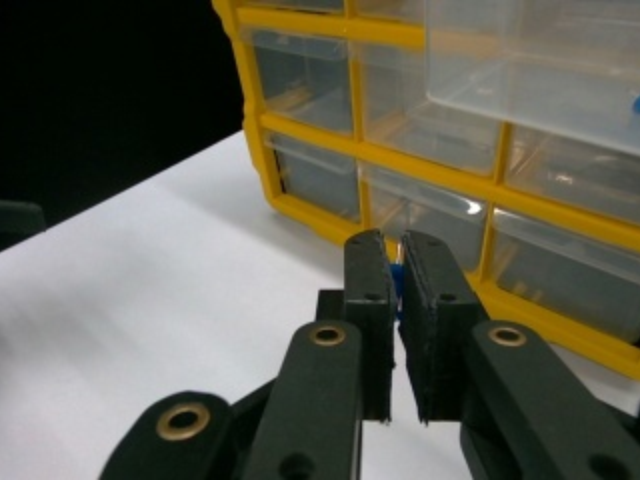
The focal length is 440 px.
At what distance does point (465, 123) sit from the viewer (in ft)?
0.93

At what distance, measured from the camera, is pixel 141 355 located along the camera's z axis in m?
0.37

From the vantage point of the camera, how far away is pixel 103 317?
411 millimetres

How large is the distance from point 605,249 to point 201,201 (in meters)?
0.44

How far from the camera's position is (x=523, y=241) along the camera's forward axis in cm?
29.6

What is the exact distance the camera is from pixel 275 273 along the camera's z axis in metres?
0.43

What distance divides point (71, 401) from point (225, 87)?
1.45m

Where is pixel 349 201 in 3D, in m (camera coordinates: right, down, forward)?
(0.028, -0.037, 0.414)

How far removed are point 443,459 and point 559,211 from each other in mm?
173

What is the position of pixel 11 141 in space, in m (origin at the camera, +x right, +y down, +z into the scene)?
(-0.775, -0.249, 1.149)

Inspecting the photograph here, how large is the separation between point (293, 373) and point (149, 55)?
150.9 centimetres

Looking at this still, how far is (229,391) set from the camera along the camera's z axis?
33.0 cm

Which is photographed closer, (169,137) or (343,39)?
(343,39)

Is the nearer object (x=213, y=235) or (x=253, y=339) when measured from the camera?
(x=253, y=339)

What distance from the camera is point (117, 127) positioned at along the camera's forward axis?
134.4cm

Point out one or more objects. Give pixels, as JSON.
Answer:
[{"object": "small blue pin", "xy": [397, 271]}]

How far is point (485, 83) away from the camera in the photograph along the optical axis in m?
0.17

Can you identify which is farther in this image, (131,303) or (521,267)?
(131,303)
